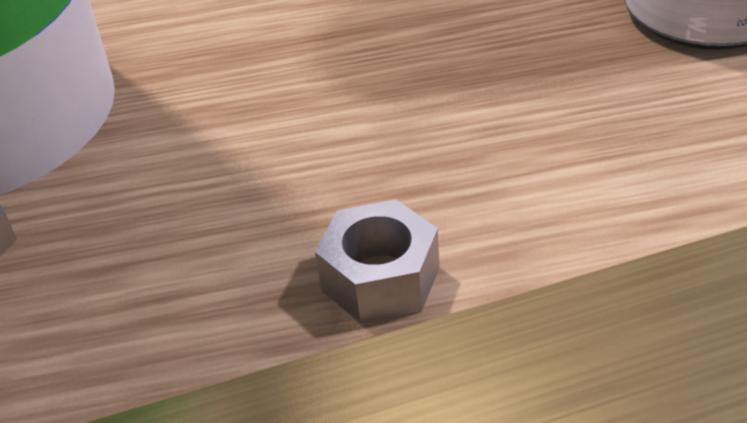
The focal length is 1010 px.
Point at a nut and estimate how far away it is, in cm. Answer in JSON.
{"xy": [373, 240], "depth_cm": 25.0}
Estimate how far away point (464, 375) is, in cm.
20.9
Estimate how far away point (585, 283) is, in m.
0.225
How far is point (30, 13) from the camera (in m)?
0.264
